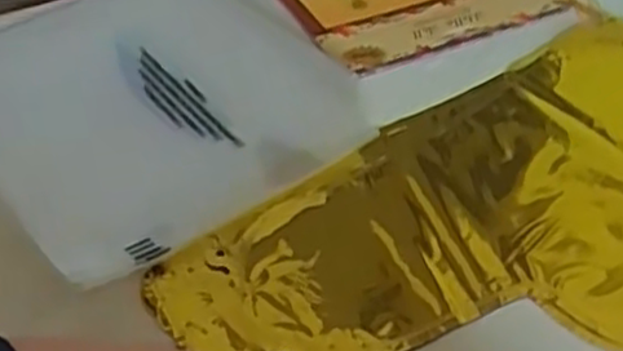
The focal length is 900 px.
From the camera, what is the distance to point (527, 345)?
44.7 centimetres

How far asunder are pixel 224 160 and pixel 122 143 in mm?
64

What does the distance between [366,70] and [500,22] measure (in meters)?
0.120

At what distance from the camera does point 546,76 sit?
618 mm

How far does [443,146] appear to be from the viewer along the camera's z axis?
1.827 feet

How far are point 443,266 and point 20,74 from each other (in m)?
0.304

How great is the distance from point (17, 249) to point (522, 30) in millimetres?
389

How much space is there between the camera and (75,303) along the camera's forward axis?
0.449 m

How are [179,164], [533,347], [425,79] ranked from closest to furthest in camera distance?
1. [533,347]
2. [179,164]
3. [425,79]

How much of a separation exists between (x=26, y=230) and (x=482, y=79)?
0.324 meters

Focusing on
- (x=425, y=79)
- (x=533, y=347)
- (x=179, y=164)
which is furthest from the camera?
(x=425, y=79)

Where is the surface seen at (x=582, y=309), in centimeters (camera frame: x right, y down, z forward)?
(14.0, 6.9, 46.5)

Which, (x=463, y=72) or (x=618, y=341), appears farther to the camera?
(x=463, y=72)

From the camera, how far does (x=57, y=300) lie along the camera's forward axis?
1.485 ft

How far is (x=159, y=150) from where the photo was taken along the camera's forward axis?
1.742 ft

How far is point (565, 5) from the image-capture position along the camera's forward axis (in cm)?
68.4

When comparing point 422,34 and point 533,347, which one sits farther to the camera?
point 422,34

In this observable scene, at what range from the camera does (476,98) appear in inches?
23.76

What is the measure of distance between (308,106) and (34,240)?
0.186 m

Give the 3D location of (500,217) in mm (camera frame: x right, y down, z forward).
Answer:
(109, 24, 514)

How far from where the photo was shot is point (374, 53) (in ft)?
2.071

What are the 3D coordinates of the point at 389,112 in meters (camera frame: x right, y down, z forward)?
(0.051, -0.041, 0.579)
